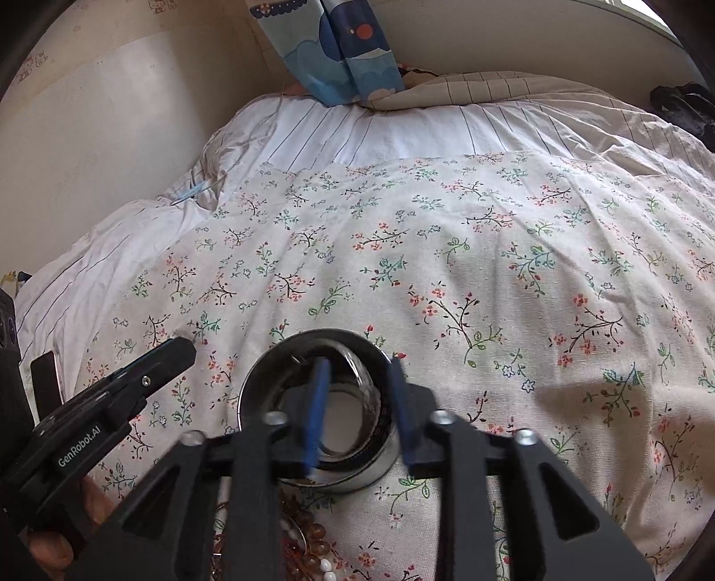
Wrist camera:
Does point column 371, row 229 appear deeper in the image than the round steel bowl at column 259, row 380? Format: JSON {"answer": true}
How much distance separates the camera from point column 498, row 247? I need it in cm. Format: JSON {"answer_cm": 21.3}
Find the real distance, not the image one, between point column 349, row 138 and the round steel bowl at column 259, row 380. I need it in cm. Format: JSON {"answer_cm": 58.8}
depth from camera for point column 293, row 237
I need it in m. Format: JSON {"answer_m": 0.353}
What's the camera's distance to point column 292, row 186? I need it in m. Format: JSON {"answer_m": 0.487}
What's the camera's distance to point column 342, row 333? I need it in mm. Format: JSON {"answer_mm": 170}
